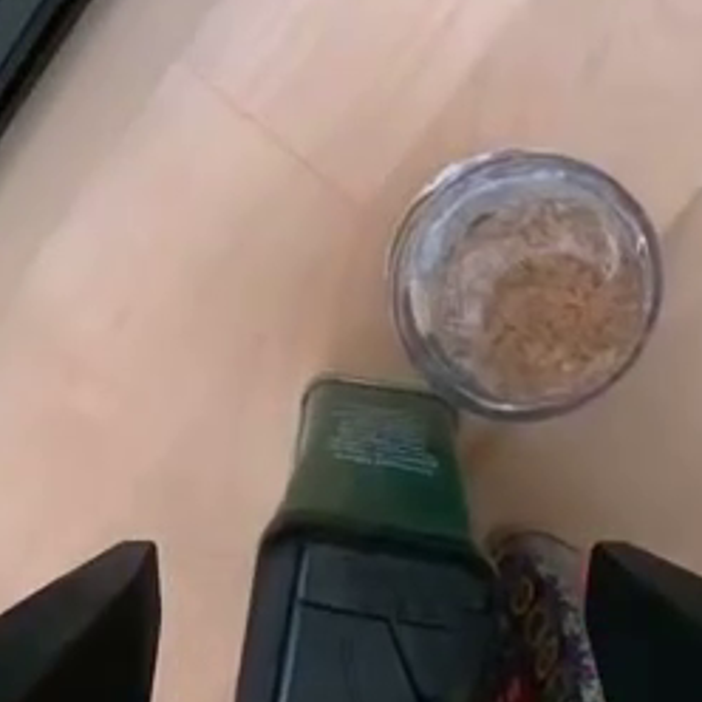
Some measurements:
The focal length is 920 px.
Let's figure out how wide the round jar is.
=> Approx. 3.8 cm
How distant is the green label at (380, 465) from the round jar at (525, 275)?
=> Approx. 3.5 cm
